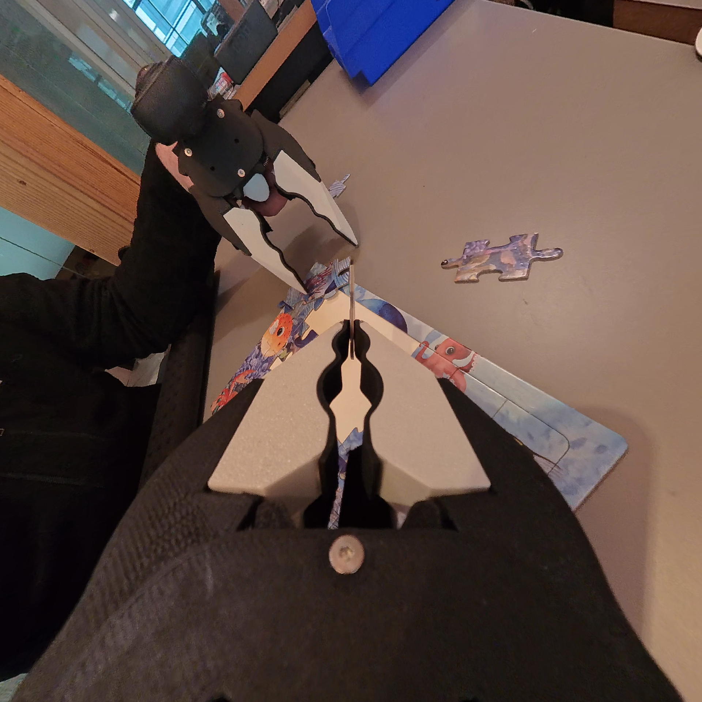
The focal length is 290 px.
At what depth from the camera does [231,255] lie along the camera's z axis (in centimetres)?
52.0

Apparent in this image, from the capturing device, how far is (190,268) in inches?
15.50

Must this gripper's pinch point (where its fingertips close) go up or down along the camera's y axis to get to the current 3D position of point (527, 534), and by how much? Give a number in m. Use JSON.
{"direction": "down", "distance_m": 0.050}

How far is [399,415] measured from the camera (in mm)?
81

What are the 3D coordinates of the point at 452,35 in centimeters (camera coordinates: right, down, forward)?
(12.3, -38.2, 35.6)

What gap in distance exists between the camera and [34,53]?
2.704m

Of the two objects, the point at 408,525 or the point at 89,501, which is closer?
the point at 408,525

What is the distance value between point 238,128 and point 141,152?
4534 millimetres

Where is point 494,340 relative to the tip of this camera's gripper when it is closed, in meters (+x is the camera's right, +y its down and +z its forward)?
(0.088, 0.008, 0.028)

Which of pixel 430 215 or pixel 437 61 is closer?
pixel 430 215

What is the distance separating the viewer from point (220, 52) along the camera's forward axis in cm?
58.7

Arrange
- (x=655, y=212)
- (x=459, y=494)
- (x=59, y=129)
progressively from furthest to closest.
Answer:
(x=59, y=129) → (x=655, y=212) → (x=459, y=494)

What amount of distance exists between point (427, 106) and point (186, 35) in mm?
5989

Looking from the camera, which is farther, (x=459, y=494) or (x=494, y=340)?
(x=494, y=340)

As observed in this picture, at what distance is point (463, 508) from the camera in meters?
0.060

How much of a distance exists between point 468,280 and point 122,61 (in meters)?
5.359

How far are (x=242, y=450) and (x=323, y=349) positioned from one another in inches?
1.88

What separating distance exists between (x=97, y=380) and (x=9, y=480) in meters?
0.135

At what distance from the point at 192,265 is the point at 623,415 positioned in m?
0.448

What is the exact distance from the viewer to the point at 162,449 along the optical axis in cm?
34.5

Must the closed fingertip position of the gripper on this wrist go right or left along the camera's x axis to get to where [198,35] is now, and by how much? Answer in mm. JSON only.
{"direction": "left", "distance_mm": 2081}

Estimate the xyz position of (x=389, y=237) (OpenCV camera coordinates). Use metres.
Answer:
(0.037, -0.108, 0.280)

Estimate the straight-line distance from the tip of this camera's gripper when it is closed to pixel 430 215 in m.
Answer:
0.164

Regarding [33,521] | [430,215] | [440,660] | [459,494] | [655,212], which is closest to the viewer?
[440,660]

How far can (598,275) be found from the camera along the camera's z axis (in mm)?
160

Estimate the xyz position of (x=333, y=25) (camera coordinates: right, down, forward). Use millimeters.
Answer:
(-23, -415, 376)

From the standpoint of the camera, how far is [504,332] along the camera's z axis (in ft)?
0.587
